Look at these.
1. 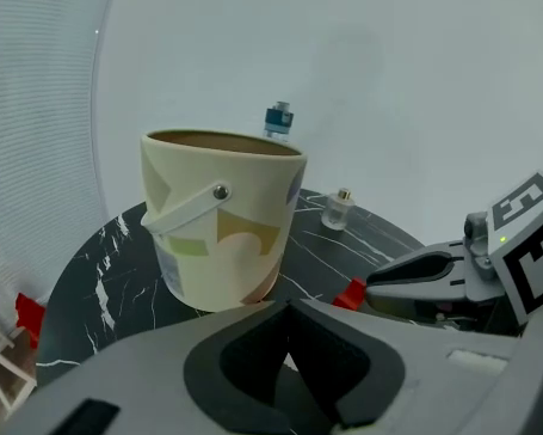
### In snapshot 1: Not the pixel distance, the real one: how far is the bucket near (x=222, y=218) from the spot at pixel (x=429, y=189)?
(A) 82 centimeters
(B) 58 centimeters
A

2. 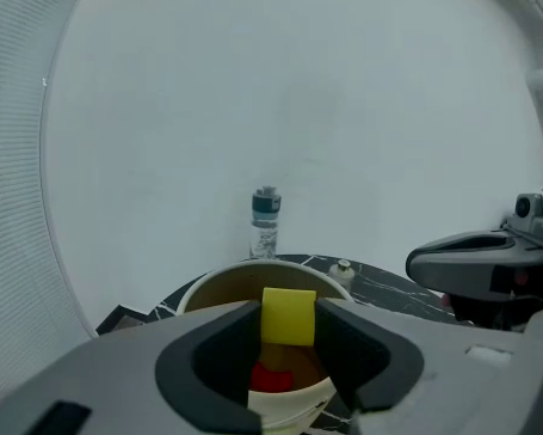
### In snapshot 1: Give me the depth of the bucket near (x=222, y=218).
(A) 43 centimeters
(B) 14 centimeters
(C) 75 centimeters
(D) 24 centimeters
B

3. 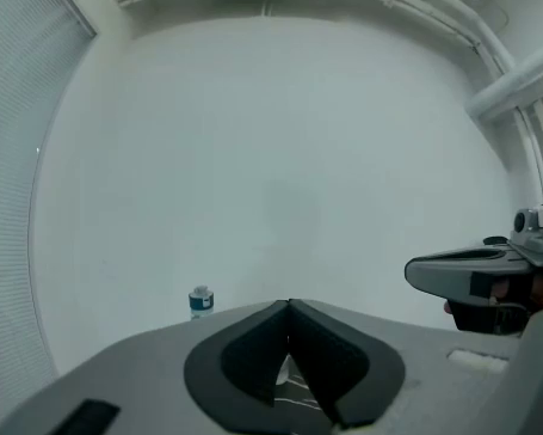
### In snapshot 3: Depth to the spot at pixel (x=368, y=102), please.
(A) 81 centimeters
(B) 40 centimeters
A

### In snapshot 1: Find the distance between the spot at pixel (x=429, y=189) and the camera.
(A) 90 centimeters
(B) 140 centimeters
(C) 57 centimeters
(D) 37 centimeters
C

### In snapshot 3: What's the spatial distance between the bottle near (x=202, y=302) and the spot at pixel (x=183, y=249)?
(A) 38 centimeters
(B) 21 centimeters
A

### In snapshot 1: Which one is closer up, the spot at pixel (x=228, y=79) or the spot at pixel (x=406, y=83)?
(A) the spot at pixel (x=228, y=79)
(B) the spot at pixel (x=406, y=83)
B

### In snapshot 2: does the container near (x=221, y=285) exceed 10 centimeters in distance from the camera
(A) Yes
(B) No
A

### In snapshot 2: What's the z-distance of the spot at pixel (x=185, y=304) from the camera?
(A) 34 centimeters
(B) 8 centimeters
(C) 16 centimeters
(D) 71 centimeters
C

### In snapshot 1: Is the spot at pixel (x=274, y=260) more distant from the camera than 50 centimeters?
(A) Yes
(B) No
B

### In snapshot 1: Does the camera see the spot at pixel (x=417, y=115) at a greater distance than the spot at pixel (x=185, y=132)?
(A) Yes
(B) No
A

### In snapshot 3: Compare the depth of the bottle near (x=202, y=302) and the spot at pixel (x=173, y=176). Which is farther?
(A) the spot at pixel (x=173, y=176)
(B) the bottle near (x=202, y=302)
A

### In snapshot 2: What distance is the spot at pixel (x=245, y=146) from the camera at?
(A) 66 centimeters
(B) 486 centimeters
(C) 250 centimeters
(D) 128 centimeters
A

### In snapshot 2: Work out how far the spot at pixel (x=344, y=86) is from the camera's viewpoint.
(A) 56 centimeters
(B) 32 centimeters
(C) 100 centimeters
A

